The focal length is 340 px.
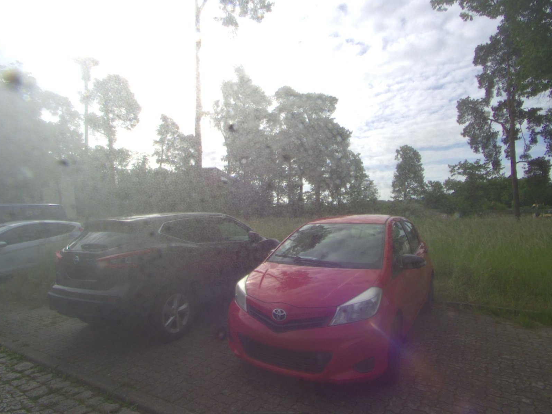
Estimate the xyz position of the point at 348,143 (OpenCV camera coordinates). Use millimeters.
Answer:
(10086, -8468, 47343)

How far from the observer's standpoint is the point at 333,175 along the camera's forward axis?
4839 centimetres

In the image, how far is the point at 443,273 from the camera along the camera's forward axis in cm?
681

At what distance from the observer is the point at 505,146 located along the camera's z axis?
3937cm

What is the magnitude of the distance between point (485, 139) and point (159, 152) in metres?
56.6

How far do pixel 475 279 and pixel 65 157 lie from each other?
76785 mm

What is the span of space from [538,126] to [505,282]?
134 feet

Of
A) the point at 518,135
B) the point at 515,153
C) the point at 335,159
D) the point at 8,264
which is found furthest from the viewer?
the point at 335,159

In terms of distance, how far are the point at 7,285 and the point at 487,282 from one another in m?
9.62

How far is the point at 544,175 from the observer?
1362 inches

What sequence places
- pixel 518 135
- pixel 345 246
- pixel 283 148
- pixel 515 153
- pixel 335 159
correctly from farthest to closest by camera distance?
pixel 283 148
pixel 335 159
pixel 518 135
pixel 515 153
pixel 345 246

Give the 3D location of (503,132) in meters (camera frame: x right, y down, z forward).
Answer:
(25.98, -8.14, 39.30)

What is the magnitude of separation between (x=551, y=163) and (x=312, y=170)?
3153 centimetres

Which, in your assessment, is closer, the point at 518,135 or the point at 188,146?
the point at 518,135

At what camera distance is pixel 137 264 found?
3.85 m

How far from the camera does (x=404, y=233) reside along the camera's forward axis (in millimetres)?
4472

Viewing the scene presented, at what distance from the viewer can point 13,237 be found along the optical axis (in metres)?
9.40

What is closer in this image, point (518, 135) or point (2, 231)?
point (2, 231)

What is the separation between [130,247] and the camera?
3.88 meters

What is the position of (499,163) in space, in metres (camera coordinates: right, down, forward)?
(25.77, -4.84, 39.47)

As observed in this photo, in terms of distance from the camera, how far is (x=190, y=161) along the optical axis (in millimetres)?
70152

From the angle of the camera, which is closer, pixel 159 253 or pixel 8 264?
pixel 159 253

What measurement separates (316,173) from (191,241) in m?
45.9
